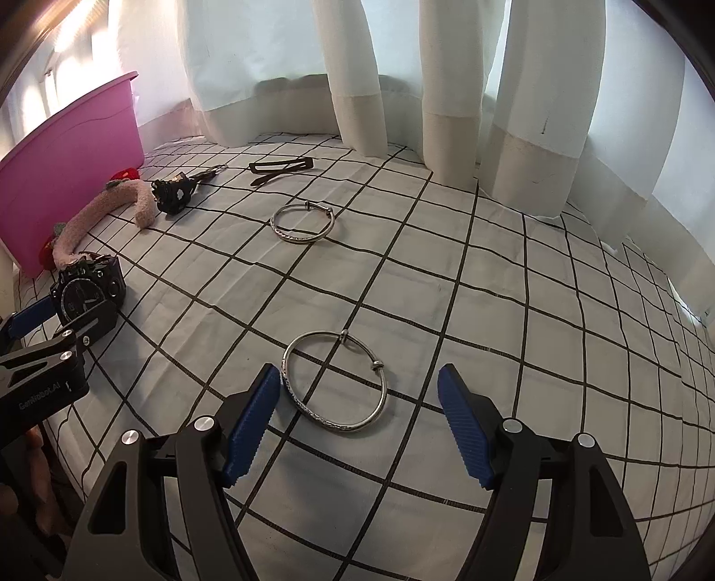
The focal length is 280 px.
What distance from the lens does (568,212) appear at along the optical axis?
0.713 ft

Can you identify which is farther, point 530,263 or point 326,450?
point 530,263

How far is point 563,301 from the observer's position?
14.9cm

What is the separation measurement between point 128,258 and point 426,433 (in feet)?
0.863

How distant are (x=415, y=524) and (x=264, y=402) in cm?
7.8

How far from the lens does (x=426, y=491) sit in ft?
0.301

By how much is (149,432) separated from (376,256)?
6.64 inches

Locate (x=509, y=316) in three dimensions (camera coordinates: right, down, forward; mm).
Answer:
(87, 7, 143)

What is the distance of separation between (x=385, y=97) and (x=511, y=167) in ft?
0.574

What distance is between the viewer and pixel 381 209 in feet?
0.664

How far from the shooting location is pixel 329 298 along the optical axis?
0.151 meters

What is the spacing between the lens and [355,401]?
0.384 ft

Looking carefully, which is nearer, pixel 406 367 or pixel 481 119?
pixel 406 367

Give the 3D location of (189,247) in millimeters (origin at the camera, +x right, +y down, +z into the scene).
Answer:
(-130, -45, 180)

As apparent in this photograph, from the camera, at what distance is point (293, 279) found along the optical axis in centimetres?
15.9

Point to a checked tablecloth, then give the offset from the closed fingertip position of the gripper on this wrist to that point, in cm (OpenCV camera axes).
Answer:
[492, 291], offset (8.0, -4.5, 2.5)

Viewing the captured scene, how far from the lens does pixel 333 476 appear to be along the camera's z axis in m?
0.097
